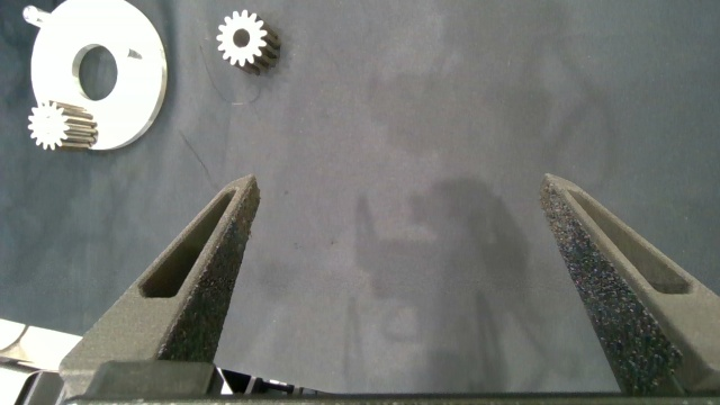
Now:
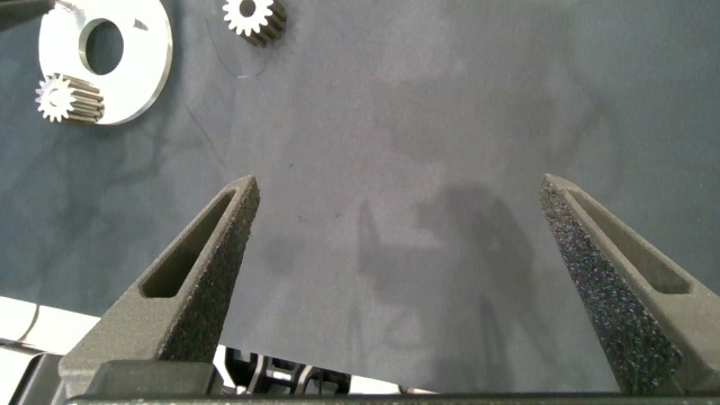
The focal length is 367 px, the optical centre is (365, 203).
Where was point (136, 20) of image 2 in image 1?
[131, 50]
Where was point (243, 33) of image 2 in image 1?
[237, 63]
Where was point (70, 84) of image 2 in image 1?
[63, 112]
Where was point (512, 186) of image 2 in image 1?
[503, 215]
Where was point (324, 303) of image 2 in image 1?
[320, 327]
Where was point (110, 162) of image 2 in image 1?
[105, 187]
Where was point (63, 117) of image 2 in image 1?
[57, 145]
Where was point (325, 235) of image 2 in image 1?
[321, 261]
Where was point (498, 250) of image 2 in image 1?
[490, 277]
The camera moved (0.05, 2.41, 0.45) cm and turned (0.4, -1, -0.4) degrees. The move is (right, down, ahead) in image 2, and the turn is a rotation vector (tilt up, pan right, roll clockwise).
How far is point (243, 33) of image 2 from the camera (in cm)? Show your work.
In image 1: (237, 63)
Lens distortion: small
With the camera's turn undone = (237, 63) rotated by (-0.4, 1, 0.4) degrees = (245, 66)
Shift in y = 66 - 33 = 33 px
Pixels from centre = 66 - 203 = -137 px
Depth = (focal length * move down - pixels from centre * move ahead) / shift = (367 * 2.41 - (-137) * 0.45) / 33 = (884.47 - (-61.65)) / 33 = 946.12 / 33 = 28.7 cm
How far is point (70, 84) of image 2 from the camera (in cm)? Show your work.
In image 1: (63, 112)
Lens distortion: small
With the camera's turn undone = (63, 112) rotated by (-0.4, 1, 0.4) degrees = (75, 114)
Shift in y = 114 - 84 = 30 px
Pixels from centre = 114 - 203 = -89 px
Depth = (focal length * move down - pixels from centre * move ahead) / shift = (367 * 2.41 - (-89) * 0.45) / 30 = (884.47 - (-40.05)) / 30 = 924.52 / 30 = 30.8 cm
